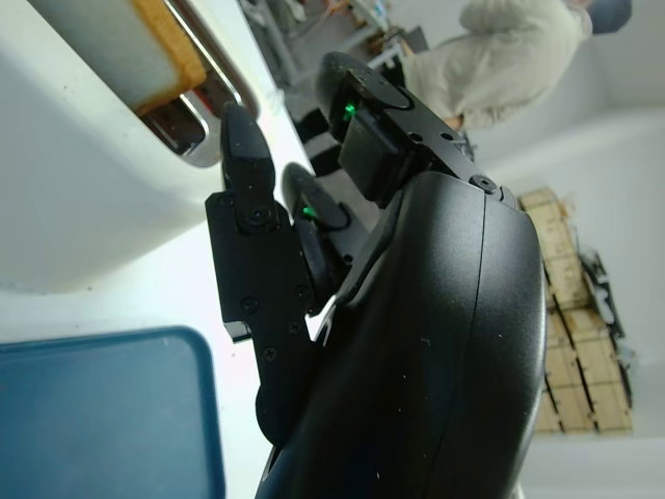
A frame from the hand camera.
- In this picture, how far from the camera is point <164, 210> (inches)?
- Approx. 5.0 inches
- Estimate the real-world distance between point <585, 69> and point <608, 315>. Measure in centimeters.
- Approx. 230.9 centimeters
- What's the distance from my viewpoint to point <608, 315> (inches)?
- Approx. 106.1 inches
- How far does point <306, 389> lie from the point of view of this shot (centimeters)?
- Approx. 6.6 centimeters
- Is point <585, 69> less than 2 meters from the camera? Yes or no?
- No
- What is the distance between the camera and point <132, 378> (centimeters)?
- Approx. 22.7 centimeters
